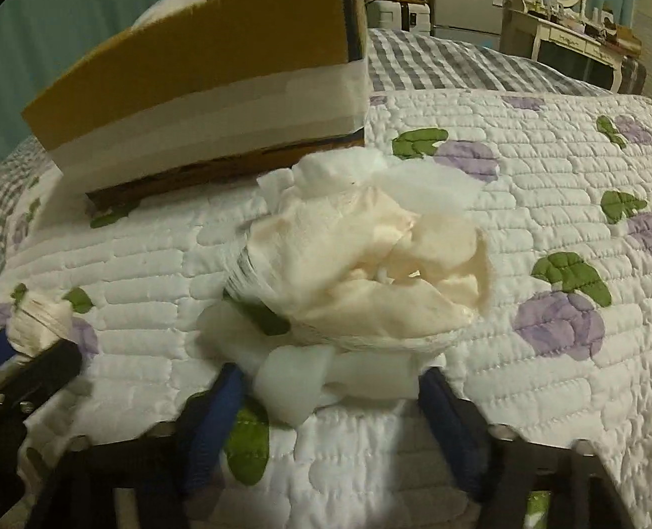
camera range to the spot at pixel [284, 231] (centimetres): 10
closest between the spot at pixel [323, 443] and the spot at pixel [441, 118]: spot at pixel [323, 443]
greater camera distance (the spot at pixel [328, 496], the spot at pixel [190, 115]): spot at pixel [190, 115]
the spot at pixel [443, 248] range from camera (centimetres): 10
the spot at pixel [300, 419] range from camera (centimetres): 10
